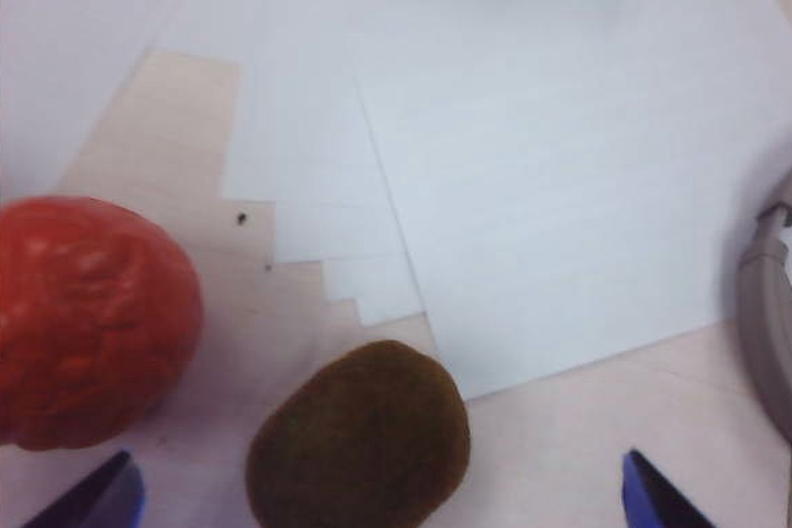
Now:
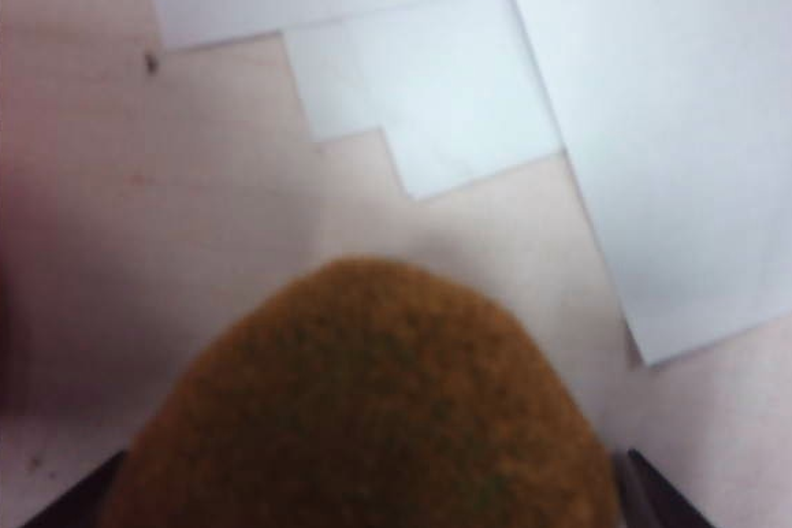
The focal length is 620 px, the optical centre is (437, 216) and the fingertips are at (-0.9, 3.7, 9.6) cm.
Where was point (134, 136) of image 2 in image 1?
[254, 293]
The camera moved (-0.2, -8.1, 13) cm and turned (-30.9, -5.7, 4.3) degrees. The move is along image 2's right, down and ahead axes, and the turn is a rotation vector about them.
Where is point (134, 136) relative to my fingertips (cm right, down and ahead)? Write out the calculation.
Same point in image 1: (254, 293)
Lens distortion: small
With the camera's turn undone = (254, 293) rotated by (30.9, 5.7, -4.3) degrees = (303, -43)
Shift in y = -43 - 136 = -179 px
Pixels from centre = -43 - 216 = -259 px
Depth = (focal length * move down - pixels from centre * move ahead) / shift = (620 * (-8.1) - (-259) * 13) / (-179) = (-5022 - (-3367)) / (-179) = -1655 / (-179) = 9.2 cm
Right of the camera = (x - centre x) * depth / focal length = (134 - 437) * 9.2 / 620 = -4.5 cm
Down from the camera = (y - centre y) * depth / focal length = (136 - 216) * 9.2 / 620 = -1.2 cm
From the fingertips = (right, down, depth) - fingertips = (-4.5, -1.2, 9.2) - (-0.9, 3.7, 9.6) = (-3.6, -4.9, -0.4) cm
If I closed now, would that point be between the fingertips? no
